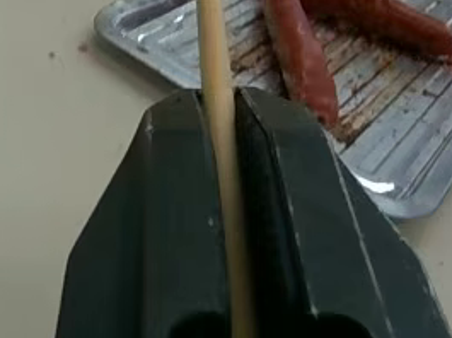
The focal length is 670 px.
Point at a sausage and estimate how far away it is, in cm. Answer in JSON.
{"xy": [301, 58], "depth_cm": 25.9}
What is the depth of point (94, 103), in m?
0.23
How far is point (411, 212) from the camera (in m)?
0.21
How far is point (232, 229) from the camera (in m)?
0.07
